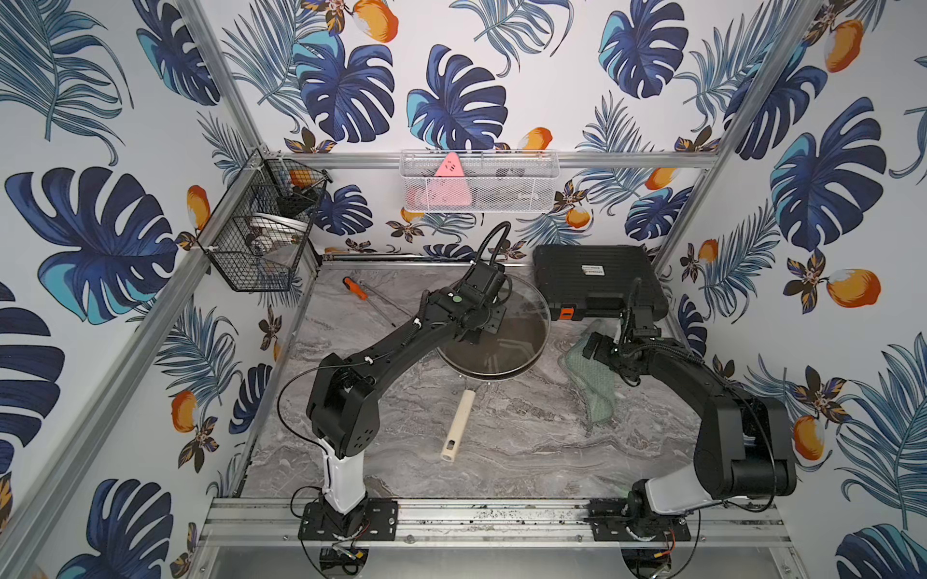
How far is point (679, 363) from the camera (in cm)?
59.3
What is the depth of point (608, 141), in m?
0.930
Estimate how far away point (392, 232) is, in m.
1.186
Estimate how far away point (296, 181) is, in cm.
99.0
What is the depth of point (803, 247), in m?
0.719
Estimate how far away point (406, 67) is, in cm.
79.1
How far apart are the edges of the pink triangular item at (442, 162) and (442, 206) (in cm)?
10.6
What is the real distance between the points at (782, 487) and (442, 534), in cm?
59.0
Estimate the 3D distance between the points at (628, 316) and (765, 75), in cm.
61.7
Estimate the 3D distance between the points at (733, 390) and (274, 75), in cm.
106.9
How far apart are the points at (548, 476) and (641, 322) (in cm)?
40.2
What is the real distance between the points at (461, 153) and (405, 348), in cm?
62.4
